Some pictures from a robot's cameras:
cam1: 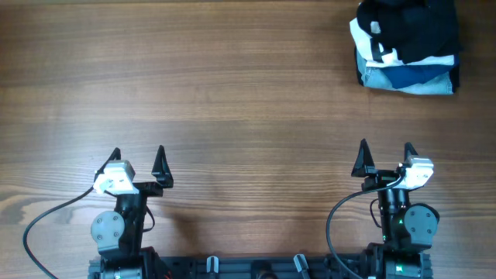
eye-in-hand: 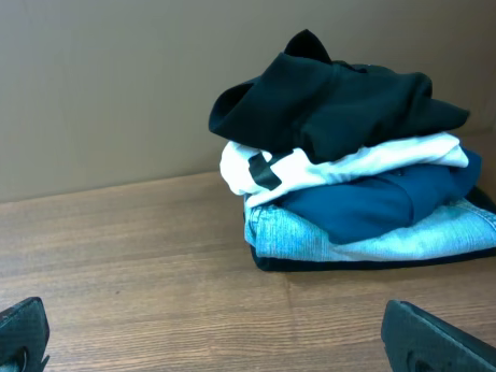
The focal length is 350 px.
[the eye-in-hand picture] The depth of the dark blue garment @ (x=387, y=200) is 33.0 cm.
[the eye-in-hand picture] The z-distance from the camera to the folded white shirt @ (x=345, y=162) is 34.4 cm.
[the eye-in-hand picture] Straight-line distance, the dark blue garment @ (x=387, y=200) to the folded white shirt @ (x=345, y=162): 5.2 cm.
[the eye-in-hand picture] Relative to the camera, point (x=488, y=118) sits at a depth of 64.7 cm.
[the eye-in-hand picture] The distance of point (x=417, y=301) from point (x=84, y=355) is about 30.4 cm.
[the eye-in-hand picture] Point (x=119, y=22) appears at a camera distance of 49.0 cm.
